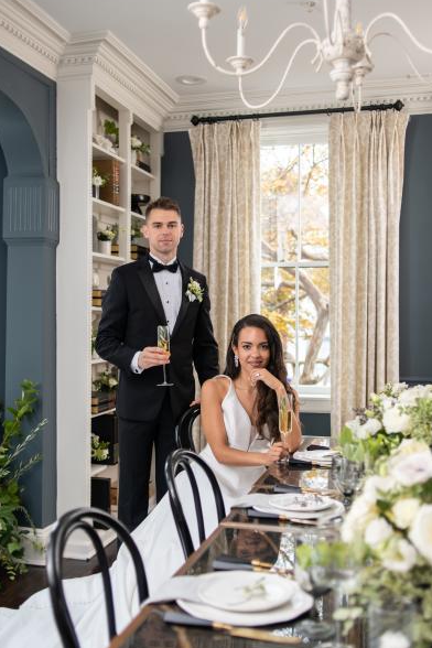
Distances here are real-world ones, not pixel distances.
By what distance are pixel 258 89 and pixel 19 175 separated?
6.17ft

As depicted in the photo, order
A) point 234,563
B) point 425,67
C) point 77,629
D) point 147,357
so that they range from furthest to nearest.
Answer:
point 425,67 > point 147,357 > point 77,629 > point 234,563

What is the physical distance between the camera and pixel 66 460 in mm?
4255

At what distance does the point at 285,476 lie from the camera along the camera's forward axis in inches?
102

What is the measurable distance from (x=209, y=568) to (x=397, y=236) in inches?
147

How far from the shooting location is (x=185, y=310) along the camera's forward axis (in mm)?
3690

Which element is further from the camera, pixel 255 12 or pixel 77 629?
pixel 255 12

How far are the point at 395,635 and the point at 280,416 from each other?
61.5 inches

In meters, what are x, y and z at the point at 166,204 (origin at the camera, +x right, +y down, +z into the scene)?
(-0.22, -0.54, 3.47)

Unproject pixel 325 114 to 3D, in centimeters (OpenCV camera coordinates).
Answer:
(74, -142, 519)

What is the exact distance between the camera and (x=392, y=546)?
42.9 inches

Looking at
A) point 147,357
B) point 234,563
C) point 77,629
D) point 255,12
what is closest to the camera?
point 234,563

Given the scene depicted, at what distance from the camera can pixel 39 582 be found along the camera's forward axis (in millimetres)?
3793

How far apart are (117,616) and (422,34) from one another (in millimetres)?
3405

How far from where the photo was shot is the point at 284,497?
86.1 inches

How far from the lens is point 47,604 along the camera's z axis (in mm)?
2995

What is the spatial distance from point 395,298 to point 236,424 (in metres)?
2.30

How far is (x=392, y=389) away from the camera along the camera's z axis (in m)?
2.74

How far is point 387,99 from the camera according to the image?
16.6 feet

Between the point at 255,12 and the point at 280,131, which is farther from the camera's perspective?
the point at 280,131

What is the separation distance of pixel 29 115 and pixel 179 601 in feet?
10.4

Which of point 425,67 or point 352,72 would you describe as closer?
point 352,72

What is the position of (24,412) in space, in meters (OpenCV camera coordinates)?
(-1.02, 0.47, 4.03)
